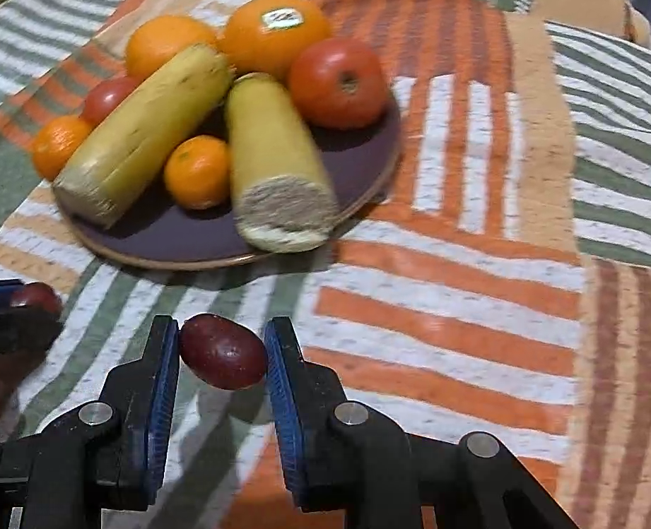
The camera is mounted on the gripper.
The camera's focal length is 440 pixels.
**Question:** How much distance separates the camera from the surface at (121, 337)?
**Answer:** ~16.4 cm.

**Question:** how far away is the surface at (483, 45) from the camera in this shot
**Answer:** ~26.0 cm.

**Question:** depth of the surface at (391, 403)
**Answer:** ~15.1 cm.

**Question:** depth of the surface at (20, 184)
**Answer:** ~22.3 cm.

